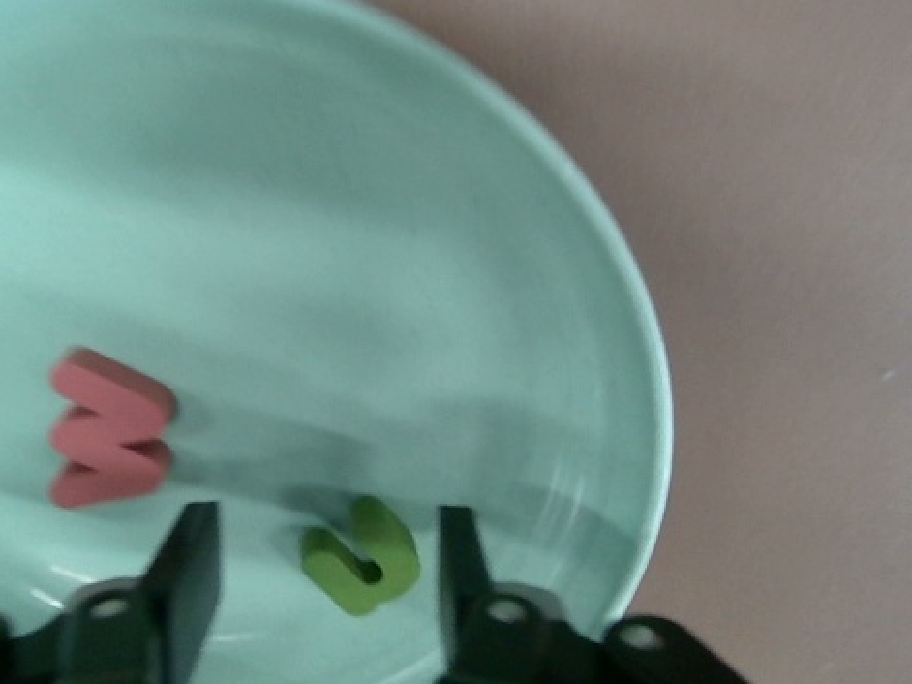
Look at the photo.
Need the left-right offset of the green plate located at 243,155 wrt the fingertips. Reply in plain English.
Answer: 1.6 cm to the left or so.
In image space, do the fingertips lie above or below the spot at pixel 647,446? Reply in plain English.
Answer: The fingertips appear below the spot at pixel 647,446 in the camera image.
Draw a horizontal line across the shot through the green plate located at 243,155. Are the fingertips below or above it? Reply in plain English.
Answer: In the shot, the fingertips are below the green plate located at 243,155.
